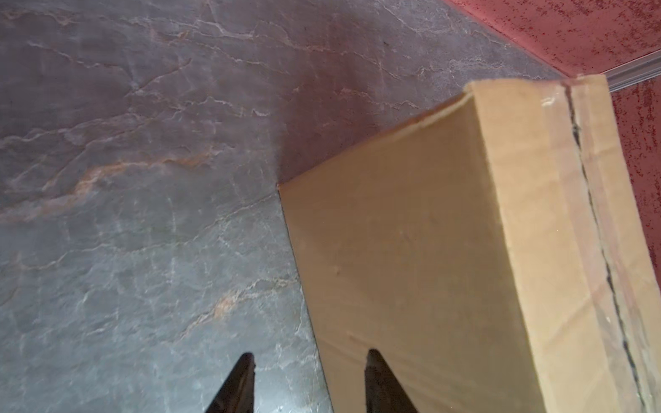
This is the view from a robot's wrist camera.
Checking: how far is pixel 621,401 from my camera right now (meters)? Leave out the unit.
0.123
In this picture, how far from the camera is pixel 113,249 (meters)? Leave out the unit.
0.166
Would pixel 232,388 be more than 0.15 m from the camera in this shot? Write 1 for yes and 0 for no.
0
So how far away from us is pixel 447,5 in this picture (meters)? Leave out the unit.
0.394
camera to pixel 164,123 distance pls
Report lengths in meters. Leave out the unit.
0.190
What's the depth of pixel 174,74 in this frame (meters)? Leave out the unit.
0.197
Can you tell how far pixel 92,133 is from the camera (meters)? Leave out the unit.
0.167
